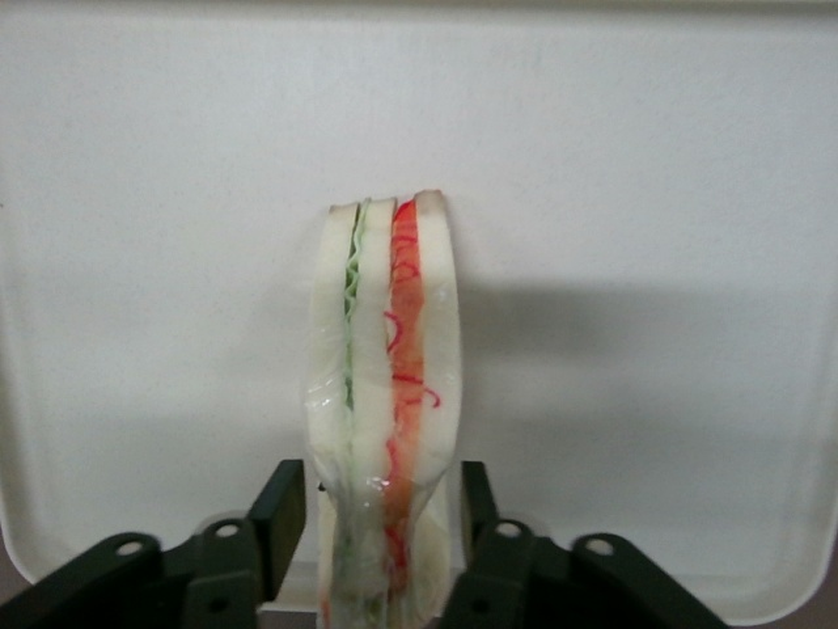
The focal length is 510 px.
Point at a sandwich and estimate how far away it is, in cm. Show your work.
Pixel: (388, 329)
Endpoints: (305, 409), (460, 409)
Size in the image = 460 − 305 = 155 px
Real size ≈ 4.6 cm
Depth = focal length × real size / size in the image = 510 × 4.6 / 155 = 15.1 cm
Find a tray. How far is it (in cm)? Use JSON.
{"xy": [654, 157], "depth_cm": 20.0}
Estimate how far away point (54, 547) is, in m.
0.244
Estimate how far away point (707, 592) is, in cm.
24.4
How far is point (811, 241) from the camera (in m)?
0.207
